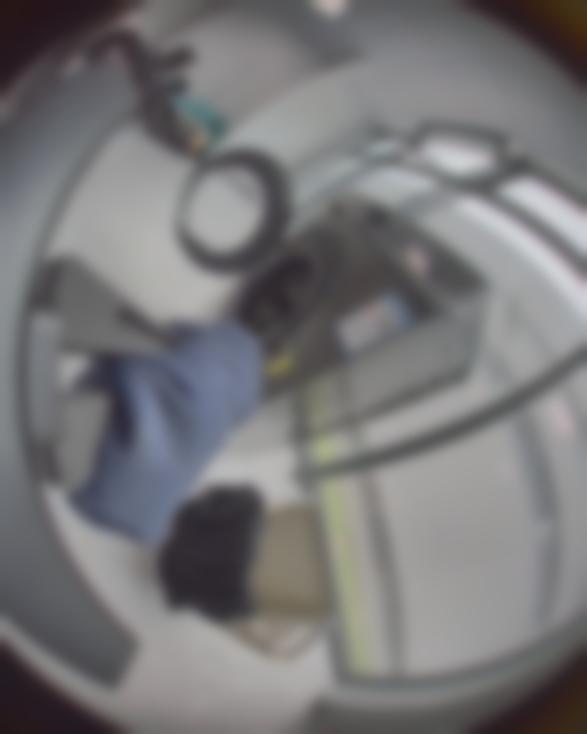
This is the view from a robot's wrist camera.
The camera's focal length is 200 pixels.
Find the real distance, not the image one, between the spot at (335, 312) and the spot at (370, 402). 9.0 inches.
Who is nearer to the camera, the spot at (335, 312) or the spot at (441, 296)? The spot at (441, 296).
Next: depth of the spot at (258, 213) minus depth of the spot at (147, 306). -5.8 inches.
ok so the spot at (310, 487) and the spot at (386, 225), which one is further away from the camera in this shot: The spot at (310, 487).
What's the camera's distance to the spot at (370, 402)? 17.1 inches.
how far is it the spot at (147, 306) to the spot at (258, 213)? 21.9 inches.
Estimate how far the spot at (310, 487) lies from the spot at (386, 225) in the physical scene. 43.6 inches.
